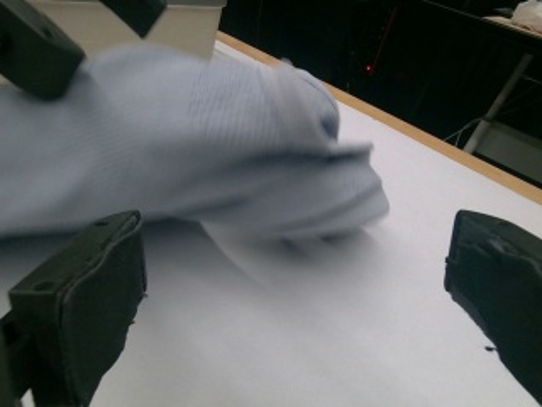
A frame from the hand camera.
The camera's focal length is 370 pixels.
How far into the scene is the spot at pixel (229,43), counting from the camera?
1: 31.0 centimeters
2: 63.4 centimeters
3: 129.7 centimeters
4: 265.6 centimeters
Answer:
2: 63.4 centimeters
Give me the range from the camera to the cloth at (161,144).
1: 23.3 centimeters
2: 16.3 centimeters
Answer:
2: 16.3 centimeters
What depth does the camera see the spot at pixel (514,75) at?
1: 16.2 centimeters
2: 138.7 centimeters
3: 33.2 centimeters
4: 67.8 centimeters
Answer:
2: 138.7 centimeters
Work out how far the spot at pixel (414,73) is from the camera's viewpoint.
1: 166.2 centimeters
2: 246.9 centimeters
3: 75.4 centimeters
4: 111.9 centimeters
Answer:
1: 166.2 centimeters
